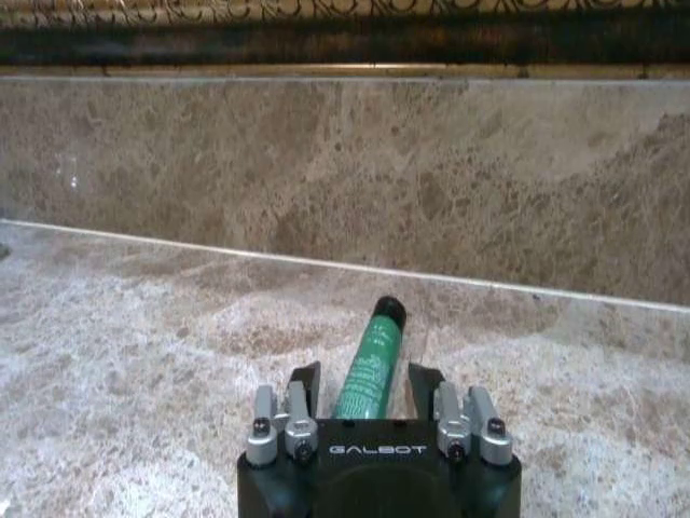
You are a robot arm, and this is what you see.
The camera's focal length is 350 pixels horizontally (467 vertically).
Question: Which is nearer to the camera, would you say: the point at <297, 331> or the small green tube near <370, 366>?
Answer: The small green tube near <370, 366>.

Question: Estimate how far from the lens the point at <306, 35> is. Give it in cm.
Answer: Approx. 25.6 centimeters.

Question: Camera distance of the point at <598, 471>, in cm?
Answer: Approx. 18.2 centimeters.

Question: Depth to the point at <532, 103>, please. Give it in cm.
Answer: Approx. 23.8 centimeters.

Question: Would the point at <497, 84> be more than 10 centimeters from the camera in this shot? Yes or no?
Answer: Yes.

